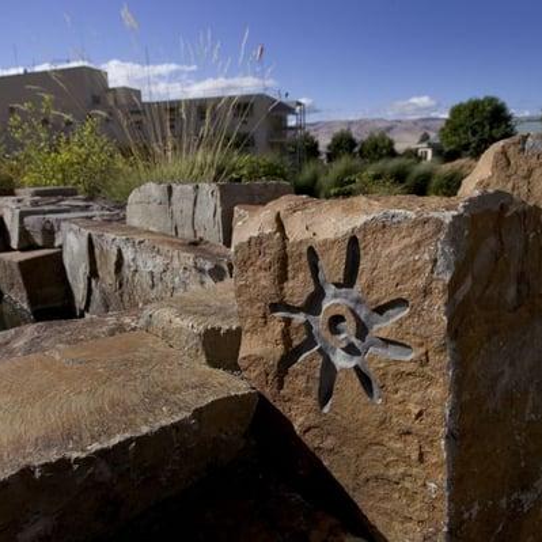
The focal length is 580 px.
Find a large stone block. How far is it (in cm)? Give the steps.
Position in the image: (135, 265)
Opposite edges: (64, 264), (230, 268)
Size in the image = sqrt((230 - 64)^2 + (268 - 264)^2) = 166 px
Real size: about 101.5 cm
Depth = focal length * real size / size in the image = 580 * 101.5 / 166 = 354.6 cm
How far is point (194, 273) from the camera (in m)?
3.015
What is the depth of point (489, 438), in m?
1.590
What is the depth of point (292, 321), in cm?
174.4
